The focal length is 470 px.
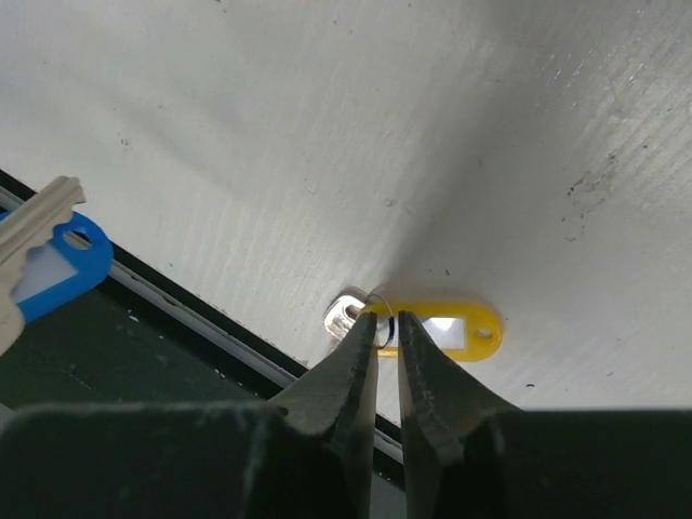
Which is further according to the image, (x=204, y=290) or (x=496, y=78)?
(x=204, y=290)

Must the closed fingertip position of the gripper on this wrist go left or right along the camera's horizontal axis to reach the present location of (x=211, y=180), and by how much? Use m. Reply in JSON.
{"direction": "left", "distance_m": 0.057}

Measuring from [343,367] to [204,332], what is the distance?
12.5 centimetres

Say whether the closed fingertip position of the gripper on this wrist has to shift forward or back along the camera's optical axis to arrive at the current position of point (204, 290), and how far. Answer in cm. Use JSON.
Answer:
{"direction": "forward", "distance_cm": 3.4}

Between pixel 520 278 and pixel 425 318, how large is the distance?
33 millimetres

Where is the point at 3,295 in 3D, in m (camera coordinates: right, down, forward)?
(-0.078, 0.008, 0.114)

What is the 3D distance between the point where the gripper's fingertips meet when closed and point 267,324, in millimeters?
52

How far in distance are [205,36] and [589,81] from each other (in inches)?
4.06

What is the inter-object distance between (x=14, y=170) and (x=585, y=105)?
0.653 feet

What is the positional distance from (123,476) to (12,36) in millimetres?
179

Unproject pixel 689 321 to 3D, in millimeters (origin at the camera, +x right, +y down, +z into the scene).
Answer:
(96, 17, 120)

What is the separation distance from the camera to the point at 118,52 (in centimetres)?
14.8

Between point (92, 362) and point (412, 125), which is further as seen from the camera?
point (92, 362)

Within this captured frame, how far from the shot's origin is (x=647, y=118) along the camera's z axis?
0.339 feet

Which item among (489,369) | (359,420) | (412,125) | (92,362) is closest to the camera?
(359,420)

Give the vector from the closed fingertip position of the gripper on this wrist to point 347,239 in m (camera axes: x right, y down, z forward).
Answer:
(-0.013, -0.025, 0.000)

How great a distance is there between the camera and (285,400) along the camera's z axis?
3.15 inches

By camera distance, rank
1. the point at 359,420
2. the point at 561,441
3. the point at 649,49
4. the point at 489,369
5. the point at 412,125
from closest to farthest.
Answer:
the point at 561,441 < the point at 359,420 < the point at 649,49 < the point at 412,125 < the point at 489,369

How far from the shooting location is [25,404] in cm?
27.4

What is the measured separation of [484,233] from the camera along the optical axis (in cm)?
13.1

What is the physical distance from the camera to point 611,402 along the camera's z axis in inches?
5.55

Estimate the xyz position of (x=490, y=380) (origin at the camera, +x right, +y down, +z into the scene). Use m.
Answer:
(0.049, 0.041, 0.154)

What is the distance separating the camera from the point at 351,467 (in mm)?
62

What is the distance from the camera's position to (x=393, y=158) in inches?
5.16

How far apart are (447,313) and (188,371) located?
0.128 m

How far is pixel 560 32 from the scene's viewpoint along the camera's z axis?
103mm

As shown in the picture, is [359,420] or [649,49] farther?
[649,49]
